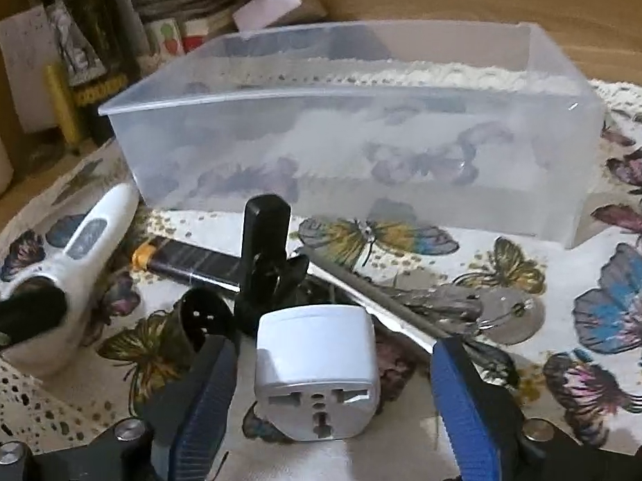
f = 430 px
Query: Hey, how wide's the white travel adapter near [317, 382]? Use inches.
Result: 1.4
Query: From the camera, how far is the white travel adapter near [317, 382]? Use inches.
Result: 4.4
